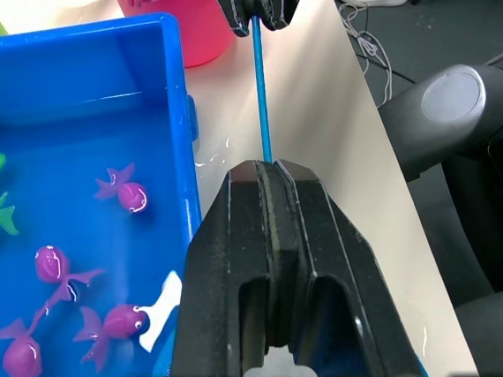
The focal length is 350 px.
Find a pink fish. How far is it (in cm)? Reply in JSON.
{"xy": [124, 319], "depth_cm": 18.0}
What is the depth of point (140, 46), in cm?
20.1
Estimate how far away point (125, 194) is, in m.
0.208
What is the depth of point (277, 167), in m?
0.082
